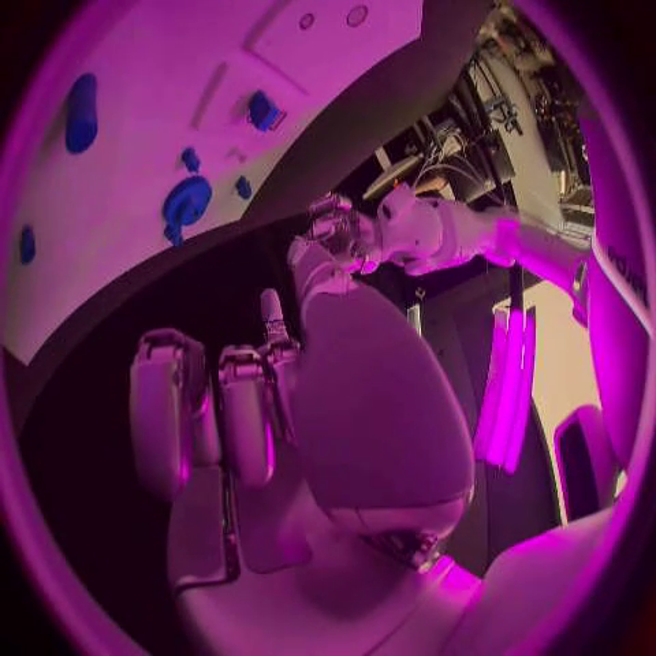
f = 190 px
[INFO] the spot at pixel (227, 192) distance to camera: 0.221 m.
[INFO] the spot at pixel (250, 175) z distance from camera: 0.229 m.
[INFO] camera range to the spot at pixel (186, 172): 0.133 m.
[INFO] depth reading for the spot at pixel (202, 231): 0.254 m.
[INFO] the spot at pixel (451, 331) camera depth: 1.856 m.
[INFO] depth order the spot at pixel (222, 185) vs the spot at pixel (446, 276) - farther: The spot at pixel (446, 276).
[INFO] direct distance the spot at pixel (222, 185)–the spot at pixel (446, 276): 2.757 m.
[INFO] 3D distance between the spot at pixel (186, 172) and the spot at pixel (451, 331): 2.396 m.
